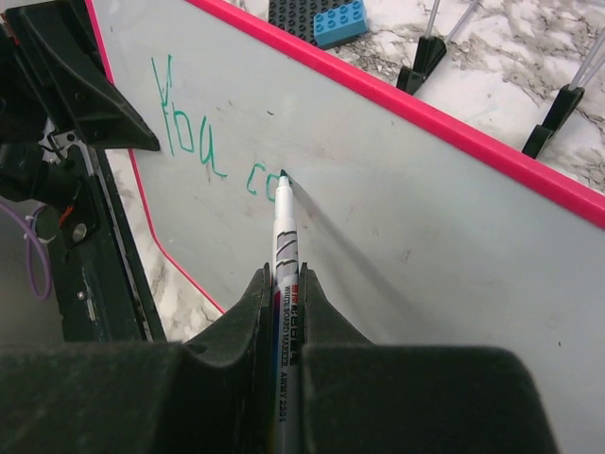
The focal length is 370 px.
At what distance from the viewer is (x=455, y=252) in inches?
5.40

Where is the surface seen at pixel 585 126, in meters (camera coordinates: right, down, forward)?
(0.252, -0.092, 0.329)

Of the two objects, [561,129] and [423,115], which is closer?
[423,115]

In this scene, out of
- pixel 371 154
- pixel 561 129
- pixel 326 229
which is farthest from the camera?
pixel 561 129

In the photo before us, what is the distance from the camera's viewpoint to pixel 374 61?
0.445 metres

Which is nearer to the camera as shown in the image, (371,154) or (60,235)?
(371,154)

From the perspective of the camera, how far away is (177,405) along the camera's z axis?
35mm

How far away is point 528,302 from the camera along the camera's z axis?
5.00 inches

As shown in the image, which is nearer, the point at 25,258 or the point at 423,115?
the point at 423,115

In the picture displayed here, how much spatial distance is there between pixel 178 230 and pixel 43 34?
168mm

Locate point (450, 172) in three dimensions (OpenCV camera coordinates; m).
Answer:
(0.049, -0.019, 0.123)

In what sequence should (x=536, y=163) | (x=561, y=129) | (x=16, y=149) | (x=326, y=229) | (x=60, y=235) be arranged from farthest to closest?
(x=60, y=235), (x=16, y=149), (x=561, y=129), (x=326, y=229), (x=536, y=163)

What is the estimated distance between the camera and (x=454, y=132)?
4.55 inches

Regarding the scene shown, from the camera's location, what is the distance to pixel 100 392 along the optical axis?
33 millimetres

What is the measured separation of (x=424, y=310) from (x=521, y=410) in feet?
0.441

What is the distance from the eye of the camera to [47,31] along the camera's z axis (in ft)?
0.825

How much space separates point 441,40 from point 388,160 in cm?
32.5

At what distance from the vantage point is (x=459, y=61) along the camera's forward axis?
0.398 metres

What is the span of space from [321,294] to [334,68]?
8.1 centimetres

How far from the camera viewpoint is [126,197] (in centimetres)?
56.2

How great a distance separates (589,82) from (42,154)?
0.687 meters

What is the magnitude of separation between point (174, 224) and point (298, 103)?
0.211 meters

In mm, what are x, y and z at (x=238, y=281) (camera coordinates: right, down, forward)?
(-52, 41, 289)
